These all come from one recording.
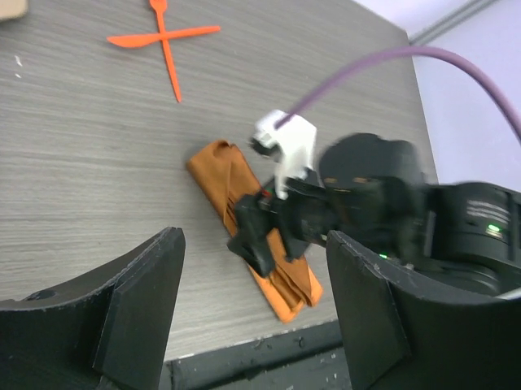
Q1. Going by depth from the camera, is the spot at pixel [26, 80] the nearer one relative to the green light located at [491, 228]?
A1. no

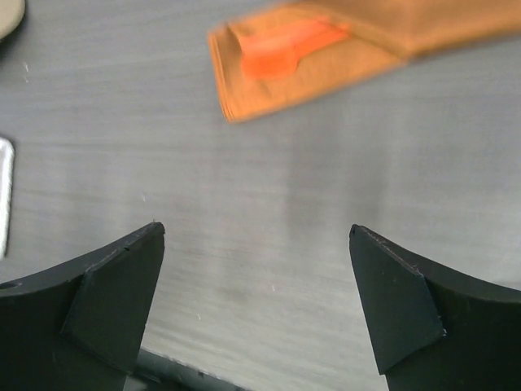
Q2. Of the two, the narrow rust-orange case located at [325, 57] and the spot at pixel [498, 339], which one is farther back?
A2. narrow rust-orange case located at [325, 57]

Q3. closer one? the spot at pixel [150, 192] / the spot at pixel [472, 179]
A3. spot at pixel [472, 179]

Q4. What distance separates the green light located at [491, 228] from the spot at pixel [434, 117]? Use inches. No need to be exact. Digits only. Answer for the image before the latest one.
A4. 30

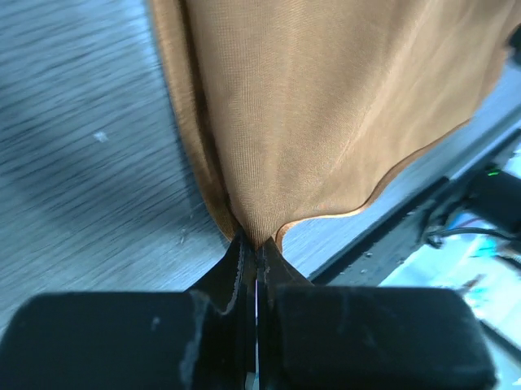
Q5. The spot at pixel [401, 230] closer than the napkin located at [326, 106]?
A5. no

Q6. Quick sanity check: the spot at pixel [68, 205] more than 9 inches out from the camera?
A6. no

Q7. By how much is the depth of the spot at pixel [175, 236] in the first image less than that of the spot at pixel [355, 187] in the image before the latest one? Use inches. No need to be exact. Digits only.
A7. 5

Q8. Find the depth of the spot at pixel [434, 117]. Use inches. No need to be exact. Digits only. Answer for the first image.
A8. 34

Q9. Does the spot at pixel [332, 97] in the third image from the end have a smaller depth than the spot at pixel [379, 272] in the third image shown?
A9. no

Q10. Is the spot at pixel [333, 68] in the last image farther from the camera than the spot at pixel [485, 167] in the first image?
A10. no

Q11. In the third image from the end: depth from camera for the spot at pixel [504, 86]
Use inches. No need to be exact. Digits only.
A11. 29

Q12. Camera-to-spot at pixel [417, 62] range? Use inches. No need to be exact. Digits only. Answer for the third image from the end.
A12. 36

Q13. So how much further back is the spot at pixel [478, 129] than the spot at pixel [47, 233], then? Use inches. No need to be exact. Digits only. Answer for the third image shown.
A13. 8

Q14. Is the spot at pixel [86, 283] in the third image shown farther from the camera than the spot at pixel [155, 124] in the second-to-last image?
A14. no

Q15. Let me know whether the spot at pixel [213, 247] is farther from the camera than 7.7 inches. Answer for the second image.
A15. yes

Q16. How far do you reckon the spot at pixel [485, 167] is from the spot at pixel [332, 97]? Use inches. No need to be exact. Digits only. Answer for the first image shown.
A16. 17

